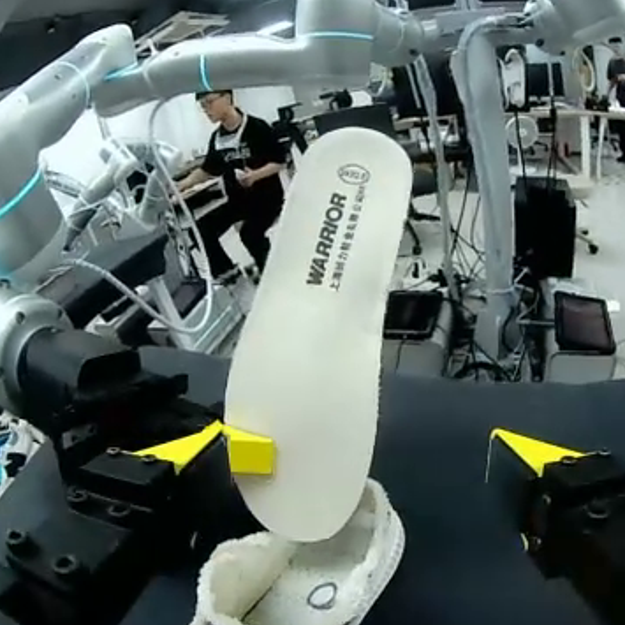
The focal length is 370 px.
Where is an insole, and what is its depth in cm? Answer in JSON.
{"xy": [305, 379], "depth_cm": 19.2}
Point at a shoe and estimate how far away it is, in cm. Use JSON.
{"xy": [284, 604], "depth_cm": 19.4}
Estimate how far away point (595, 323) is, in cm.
99.2
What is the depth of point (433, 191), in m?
2.341
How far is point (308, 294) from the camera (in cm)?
19.7
